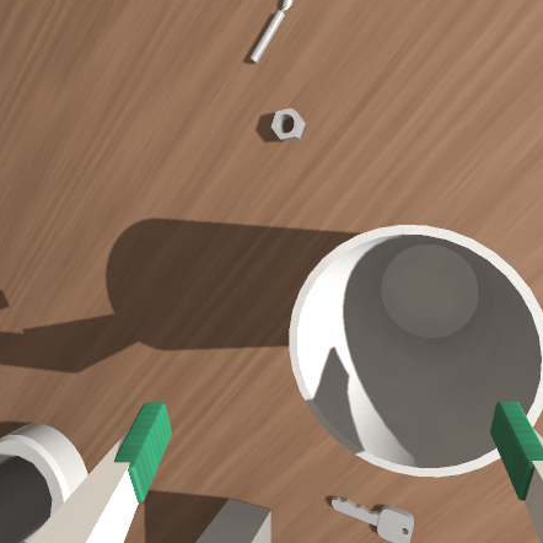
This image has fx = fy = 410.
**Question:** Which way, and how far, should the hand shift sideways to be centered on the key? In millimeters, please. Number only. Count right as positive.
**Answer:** 33

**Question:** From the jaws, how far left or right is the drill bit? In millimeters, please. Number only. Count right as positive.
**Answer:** -27

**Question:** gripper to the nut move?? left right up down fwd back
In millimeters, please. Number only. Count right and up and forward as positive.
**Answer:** [-29, 61, 162]

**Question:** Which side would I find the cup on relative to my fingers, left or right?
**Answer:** right

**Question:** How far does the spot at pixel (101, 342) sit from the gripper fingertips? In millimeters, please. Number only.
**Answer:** 251

